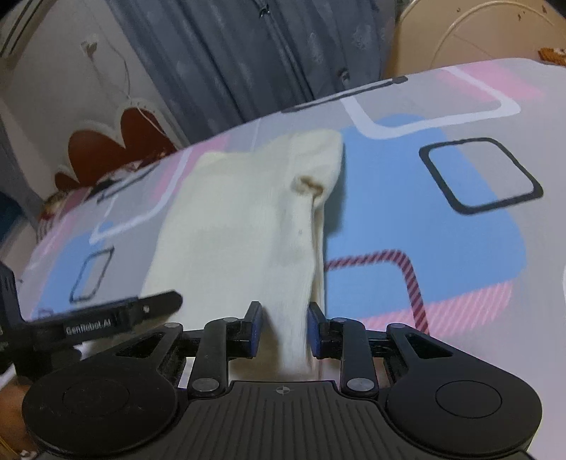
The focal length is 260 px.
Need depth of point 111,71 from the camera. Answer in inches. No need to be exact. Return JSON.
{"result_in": 42}

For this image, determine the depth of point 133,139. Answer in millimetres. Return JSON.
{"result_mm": 1338}

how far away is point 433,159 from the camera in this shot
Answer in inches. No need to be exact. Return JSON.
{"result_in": 9}

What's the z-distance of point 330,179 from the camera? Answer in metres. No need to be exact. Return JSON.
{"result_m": 0.19}

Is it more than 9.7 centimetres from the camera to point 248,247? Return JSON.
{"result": true}

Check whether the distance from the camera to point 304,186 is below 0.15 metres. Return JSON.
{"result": false}

